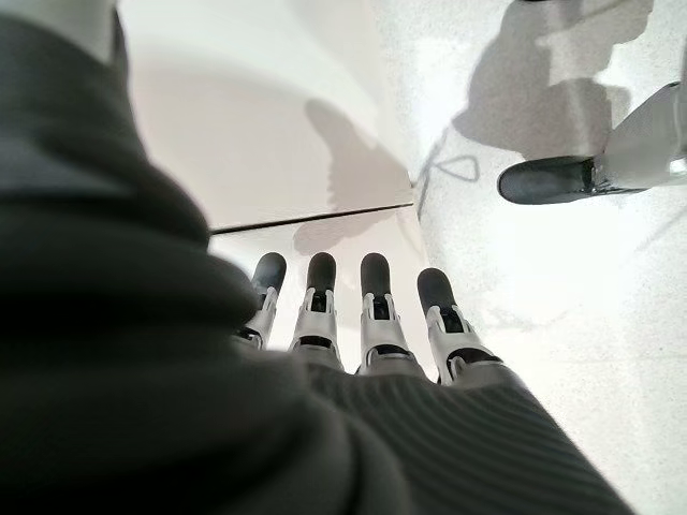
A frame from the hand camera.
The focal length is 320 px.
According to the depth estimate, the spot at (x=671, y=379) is 43 centimeters from the camera.
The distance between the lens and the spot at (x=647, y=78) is 40 centimeters.
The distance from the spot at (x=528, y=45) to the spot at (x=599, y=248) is 31 centimeters.
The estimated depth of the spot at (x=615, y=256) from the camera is 44 centimeters.
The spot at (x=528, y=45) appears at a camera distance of 46 centimeters.
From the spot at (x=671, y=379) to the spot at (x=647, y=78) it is 41 centimeters.
